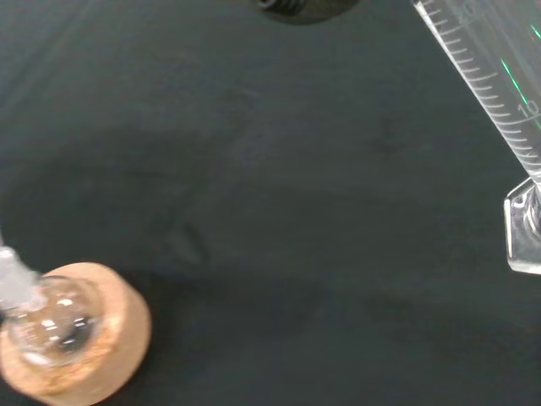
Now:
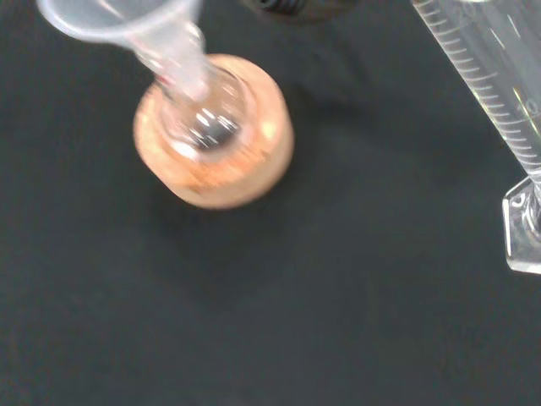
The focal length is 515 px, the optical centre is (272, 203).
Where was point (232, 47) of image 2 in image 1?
[97, 250]
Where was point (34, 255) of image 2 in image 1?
out of view
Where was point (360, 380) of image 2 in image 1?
out of view
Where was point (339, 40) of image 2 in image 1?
[187, 226]
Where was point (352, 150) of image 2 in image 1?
[204, 322]
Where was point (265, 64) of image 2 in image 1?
[126, 259]
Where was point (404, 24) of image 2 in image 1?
[239, 203]
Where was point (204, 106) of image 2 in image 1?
[46, 314]
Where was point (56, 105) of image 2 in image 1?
out of view
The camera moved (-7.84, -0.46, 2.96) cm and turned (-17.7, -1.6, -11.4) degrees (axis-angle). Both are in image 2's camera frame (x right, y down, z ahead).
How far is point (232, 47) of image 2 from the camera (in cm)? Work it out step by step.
Same point in image 1: (97, 250)
Lens distortion: small
Without the rotation = (97, 250) rotated by (17.7, 1.6, 11.4) degrees = (118, 55)
Disparity in x = 118 - 232 = -114 px
Pixels from centre = 118 - 272 = -154 px
Depth = (focal length × move right - pixels from centre × move ahead) / disparity = (515 × (-7.84) - (-154) × 2.96) / (-114) = (-4037.6 - (-455.84)) / (-114) = -3581.76 / (-114) = 31.4 cm
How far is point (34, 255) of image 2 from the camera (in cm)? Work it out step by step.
Same point in image 1: out of view, so can't triangulate
Depth by eye ≈ 29.2 cm
